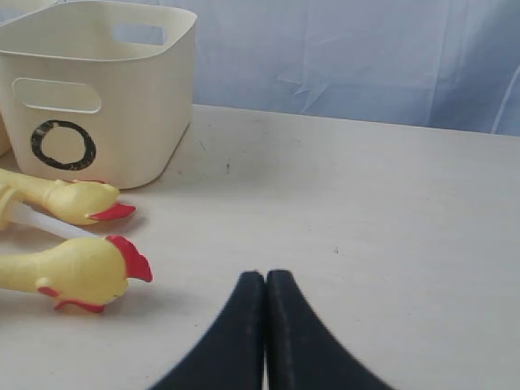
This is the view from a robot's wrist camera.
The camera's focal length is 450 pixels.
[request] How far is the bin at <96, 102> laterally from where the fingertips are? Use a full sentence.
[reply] To be in line with the bin at <96, 102>, the fingertips should slide 0.153 meters left.
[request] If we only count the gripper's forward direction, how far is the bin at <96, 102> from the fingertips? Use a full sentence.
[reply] The gripper's remaining advance to be level with the bin at <96, 102> is 0.321 meters.
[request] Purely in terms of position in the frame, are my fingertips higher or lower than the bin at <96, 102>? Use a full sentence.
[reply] In the frame, the fingertips appear lower than the bin at <96, 102>.
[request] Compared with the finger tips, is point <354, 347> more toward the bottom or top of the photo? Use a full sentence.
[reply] Point <354, 347> is nearer the bottom of the photo than the finger tips.
